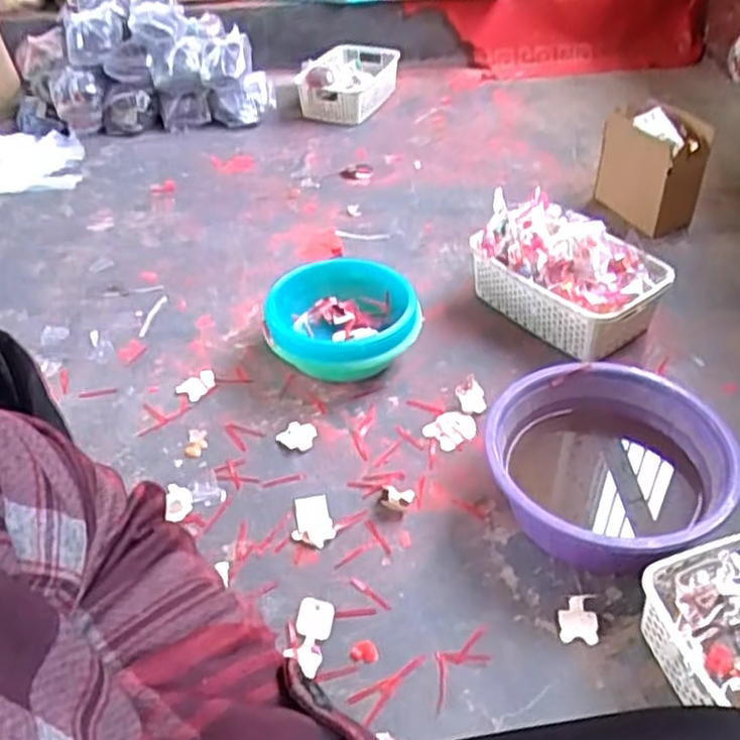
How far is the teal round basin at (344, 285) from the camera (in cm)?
117.6
